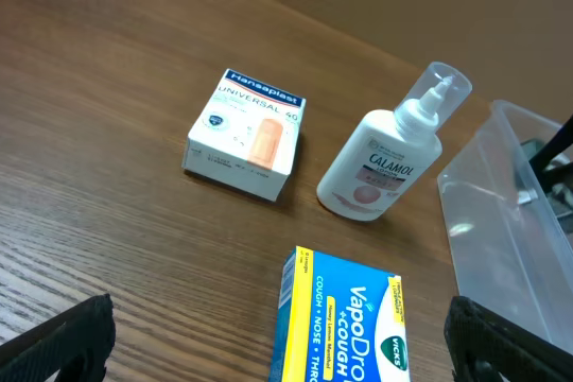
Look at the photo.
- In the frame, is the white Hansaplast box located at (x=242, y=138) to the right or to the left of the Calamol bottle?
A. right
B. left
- B
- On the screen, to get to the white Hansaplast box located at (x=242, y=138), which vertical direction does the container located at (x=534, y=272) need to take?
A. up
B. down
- A
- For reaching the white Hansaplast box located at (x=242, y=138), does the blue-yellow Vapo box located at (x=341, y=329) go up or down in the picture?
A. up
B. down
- A
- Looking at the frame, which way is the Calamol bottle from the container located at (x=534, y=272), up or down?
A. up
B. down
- A
